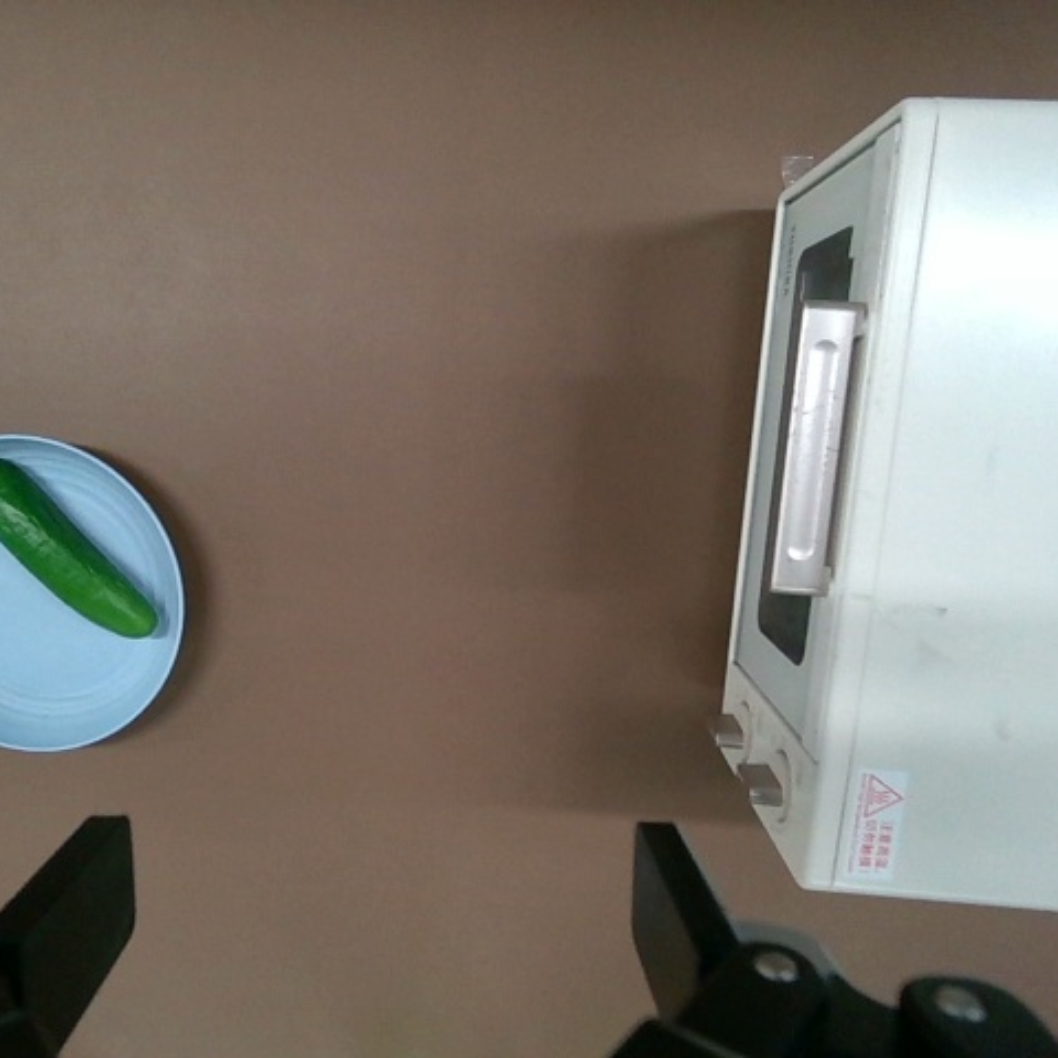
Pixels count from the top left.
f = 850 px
Prompt: Length of the handle at 812,450 (longest side)?
Response: 13.2 cm end to end.

Prompt: Can you estimate how wide the handle at 812,450 actually is?
Response: Somewhere near 2.4 cm.

Prompt: Which has the lower depth value, the closed door at 774,640 or the oven at 995,508?
Response: Going with the oven.

